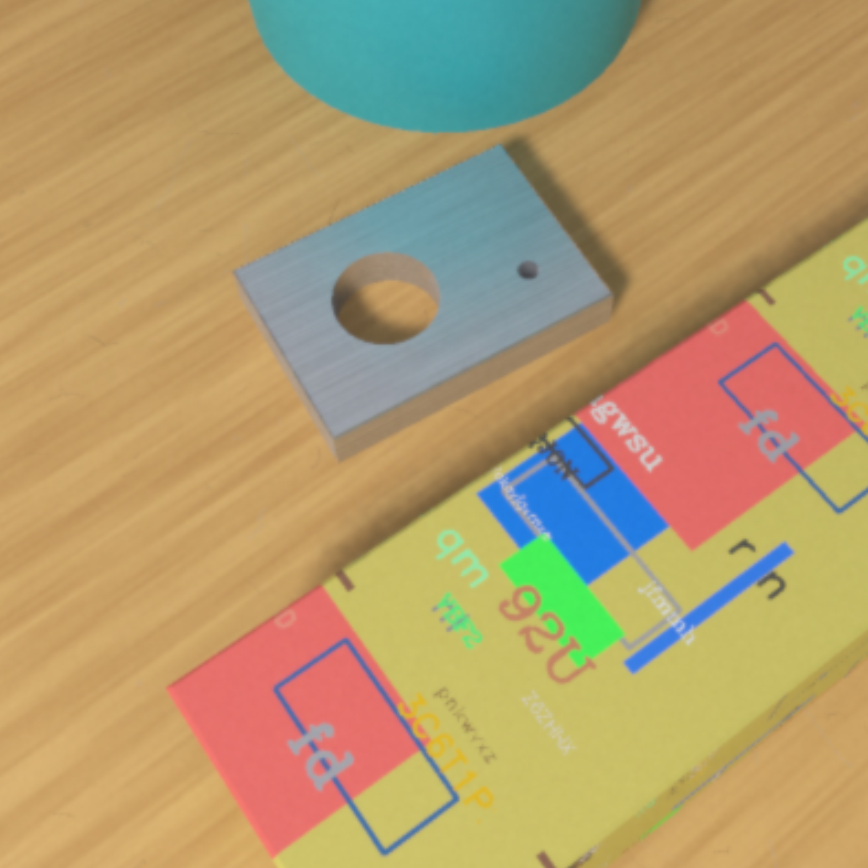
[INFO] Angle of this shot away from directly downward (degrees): 26
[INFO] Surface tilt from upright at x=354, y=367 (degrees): 90
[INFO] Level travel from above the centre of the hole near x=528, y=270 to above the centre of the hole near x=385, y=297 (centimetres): 3
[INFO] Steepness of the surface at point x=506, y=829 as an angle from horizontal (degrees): 0
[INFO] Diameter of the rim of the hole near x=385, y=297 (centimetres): 2
